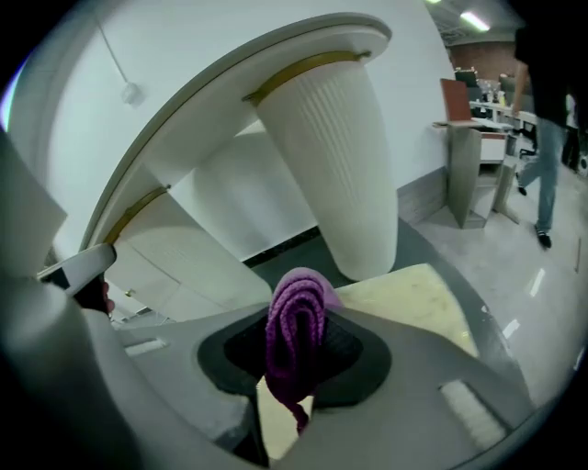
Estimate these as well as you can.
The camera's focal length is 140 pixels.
range the spot at pixel column 259, row 137 to the white ribbed pedestal at column 340, row 155 (cm) = 48.2
